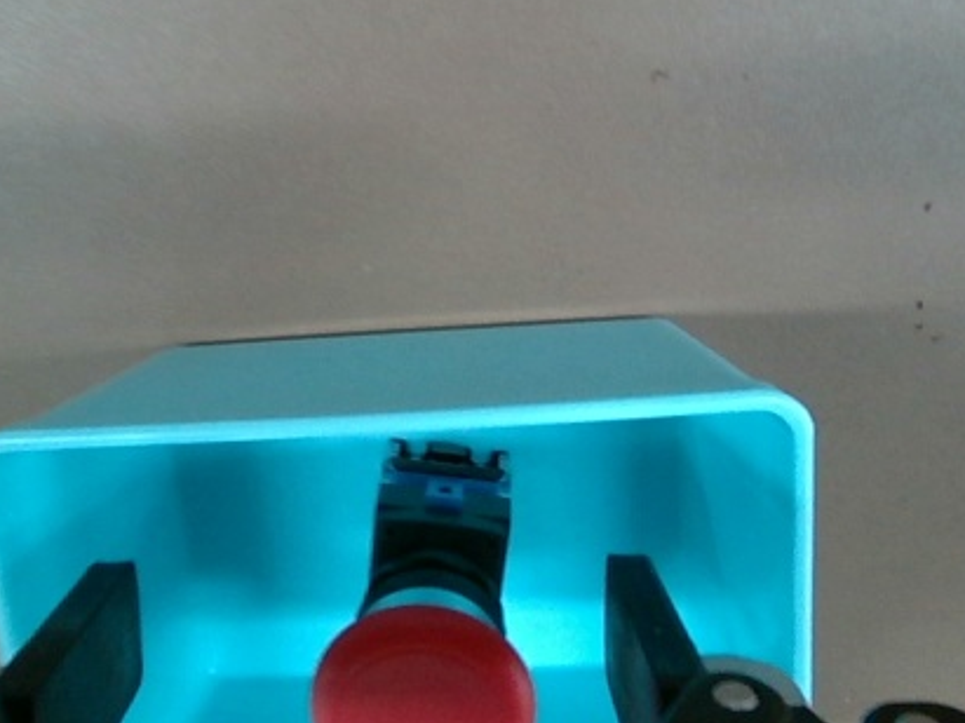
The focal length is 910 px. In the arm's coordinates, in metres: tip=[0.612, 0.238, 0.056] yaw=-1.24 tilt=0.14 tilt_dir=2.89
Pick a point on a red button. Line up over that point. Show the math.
Red button: at (421, 698)
Spot straight below the gripper: (375, 588)
Offset right in the picture ≈ 0.009 m
Offset up in the picture ≈ -0.011 m
Picture right, in the arm's axes = (cos(yaw), sin(yaw)) = (cos(-1.24), sin(-1.24)) = (0.325, -0.946)
Picture up, in the arm's axes = (-sin(yaw), cos(yaw)) = (0.946, 0.325)
Move = offset right × picture right + offset up × picture up = 0.009 × (0.325, -0.946) + (-0.011) × (0.946, 0.325) = (-0.007, -0.012) m
New position = tip + move = (0.612, 0.238) + (-0.007, -0.012) = (0.605, 0.226) m
Distance to move = √((-0.007)² + (-0.012)²) = 0.014 m
Already lined up (within 0.02 m)? 0.014 < 0.02, so yes
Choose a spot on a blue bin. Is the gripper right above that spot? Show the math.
Blue bin: at (219, 468)
Spot straight below the gripper: (375, 588)
Offset right in the picture ≈ -0.049 m
Offset up in the picture ≈ -0.007 m, ignoring height (the point only appears above the landing spot because of the viewpoint)
Picture right, in the arm's axes = (cos(yaw), sin(yaw)) = (cos(-1.24), sin(-1.24)) = (0.325, -0.946)
Picture up, in the arm's axes = (-sin(yaw), cos(yaw)) = (0.946, 0.325)
Move = offset right × picture right + offset up × picture up = -0.049 × (0.325, -0.946) + (-0.007) × (0.946, 0.325) = (-0.023, 0.044) m
New position = tip + move = (0.612, 0.238) + (-0.023, 0.044) = (0.589, 0.282) m
Distance to move = √((-0.023)² + 0.044²) = 0.050 m
Lined up (within 0.02 m)? 0.050 ≥ 0.02, so no
